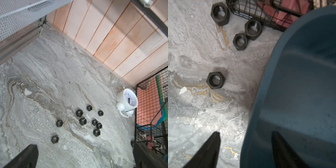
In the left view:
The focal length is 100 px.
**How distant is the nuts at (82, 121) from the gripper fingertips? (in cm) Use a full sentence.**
The nuts at (82, 121) is located 23.6 centimeters from the end effector's fingertips.

